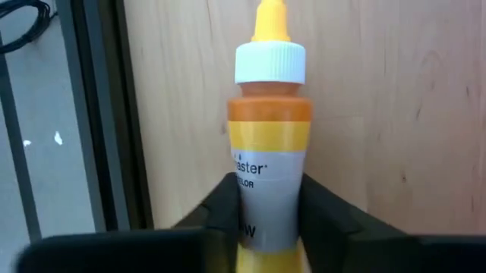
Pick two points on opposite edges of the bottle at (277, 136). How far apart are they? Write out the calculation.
Actual size ≈ 2.7 cm
Edges: (229, 136), (307, 136)
Size in pixels = 307 − 229 = 78 px
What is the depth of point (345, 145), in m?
0.108
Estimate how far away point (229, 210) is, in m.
0.070
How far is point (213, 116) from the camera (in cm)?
11.5
